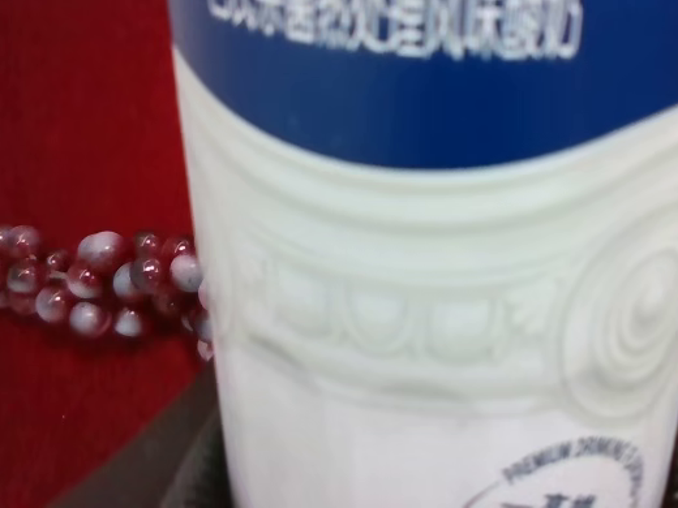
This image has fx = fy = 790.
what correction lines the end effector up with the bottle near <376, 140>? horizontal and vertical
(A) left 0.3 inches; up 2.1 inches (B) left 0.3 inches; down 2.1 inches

A

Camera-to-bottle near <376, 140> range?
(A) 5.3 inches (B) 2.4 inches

B

